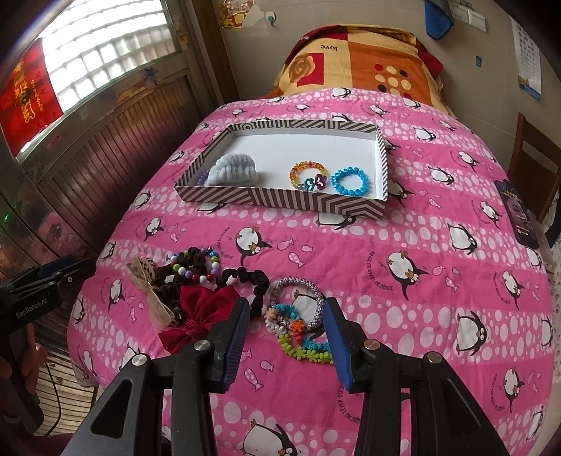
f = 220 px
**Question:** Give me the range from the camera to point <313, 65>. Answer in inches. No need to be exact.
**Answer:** 19 in

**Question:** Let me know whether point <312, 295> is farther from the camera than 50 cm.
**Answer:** no

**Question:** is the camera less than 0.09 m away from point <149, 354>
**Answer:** no

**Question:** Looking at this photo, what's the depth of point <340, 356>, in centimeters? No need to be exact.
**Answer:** 8 cm

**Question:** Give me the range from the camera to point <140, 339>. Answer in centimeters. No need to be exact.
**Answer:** 21 cm

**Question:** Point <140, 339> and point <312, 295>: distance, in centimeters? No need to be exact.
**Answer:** 22 cm

